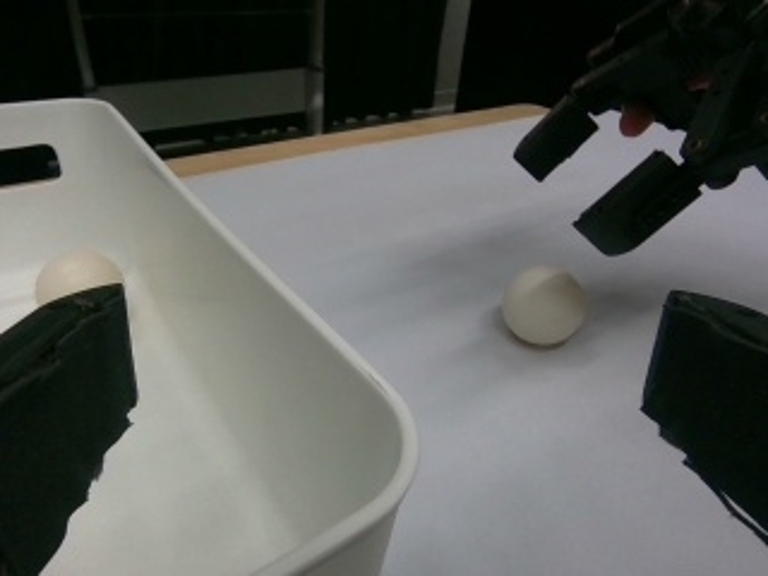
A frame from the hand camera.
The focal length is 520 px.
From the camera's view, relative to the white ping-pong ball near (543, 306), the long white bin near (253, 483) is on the left.
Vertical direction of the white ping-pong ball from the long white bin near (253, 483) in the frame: up
